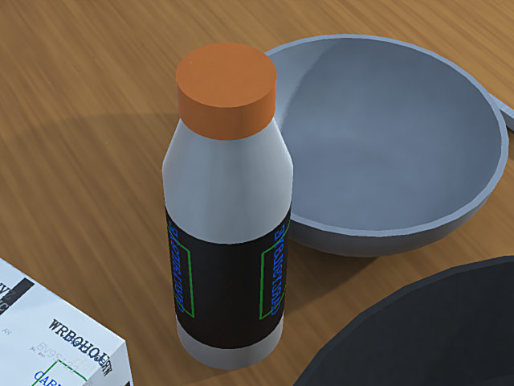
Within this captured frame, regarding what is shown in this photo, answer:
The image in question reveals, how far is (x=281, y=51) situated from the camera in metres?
0.40

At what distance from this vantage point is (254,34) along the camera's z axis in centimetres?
48.0

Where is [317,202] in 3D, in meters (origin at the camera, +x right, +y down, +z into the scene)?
(0.028, 0.004, 0.389)

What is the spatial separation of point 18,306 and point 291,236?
120mm

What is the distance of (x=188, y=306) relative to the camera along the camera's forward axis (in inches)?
12.30

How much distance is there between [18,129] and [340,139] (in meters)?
0.16

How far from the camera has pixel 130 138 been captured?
0.42 m

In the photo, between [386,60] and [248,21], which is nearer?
[386,60]

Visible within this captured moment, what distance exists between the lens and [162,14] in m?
0.49

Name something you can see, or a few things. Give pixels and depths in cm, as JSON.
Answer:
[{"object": "bottle", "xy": [228, 207], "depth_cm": 26.5}]

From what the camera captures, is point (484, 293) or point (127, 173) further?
point (127, 173)

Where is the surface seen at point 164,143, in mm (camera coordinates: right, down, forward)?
(-46, -24, 420)

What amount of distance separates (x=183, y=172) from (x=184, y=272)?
0.05 m

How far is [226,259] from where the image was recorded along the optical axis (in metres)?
0.28

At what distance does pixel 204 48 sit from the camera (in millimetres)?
260

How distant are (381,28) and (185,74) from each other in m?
0.26

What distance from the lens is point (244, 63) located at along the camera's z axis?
0.26m

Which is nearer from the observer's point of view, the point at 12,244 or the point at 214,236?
the point at 214,236
